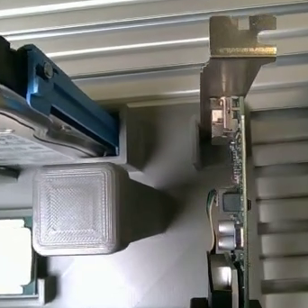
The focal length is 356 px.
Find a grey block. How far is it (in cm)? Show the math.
Pixel: (76, 208)
Opposite edges: (102, 163), (104, 254)
Span in pixels = sqrt((104 - 102)^2 + (254 - 163)^2) = 91 px
Physical span: about 2.8 cm
Distance from the camera = focal length * physical span / span in pixels = 356 * 2.8 / 91 = 11.0 cm
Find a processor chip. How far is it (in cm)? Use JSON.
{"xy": [0, 255], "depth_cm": 23.9}
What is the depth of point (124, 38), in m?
0.274
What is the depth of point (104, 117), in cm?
20.6
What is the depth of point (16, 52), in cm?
12.8
